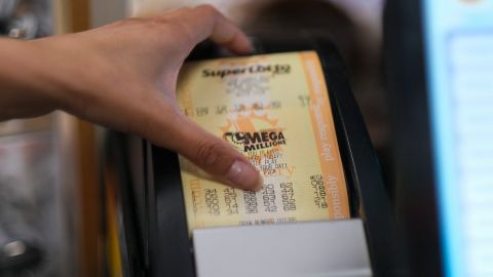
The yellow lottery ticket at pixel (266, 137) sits 465 mm from the camera.
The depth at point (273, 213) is 448 mm.
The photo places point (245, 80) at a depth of 488 mm.
